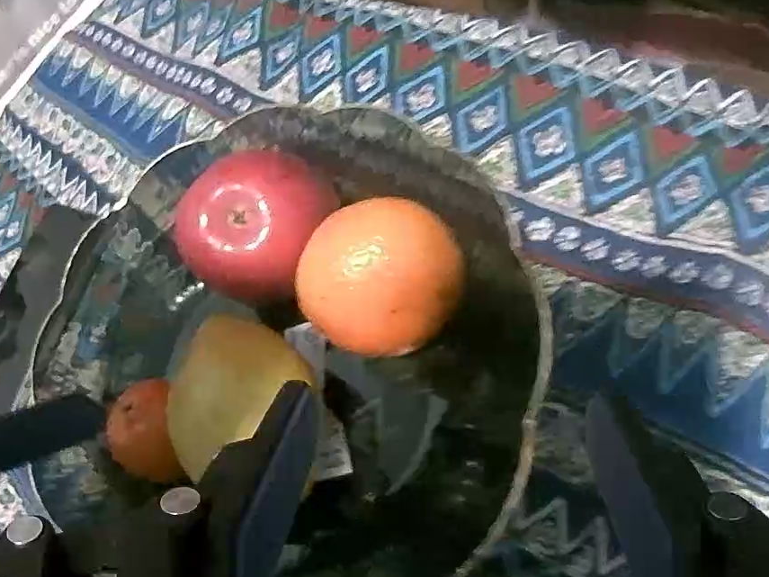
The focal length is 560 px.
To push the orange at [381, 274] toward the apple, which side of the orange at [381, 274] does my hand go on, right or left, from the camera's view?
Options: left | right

right

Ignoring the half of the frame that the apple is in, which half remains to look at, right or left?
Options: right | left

right

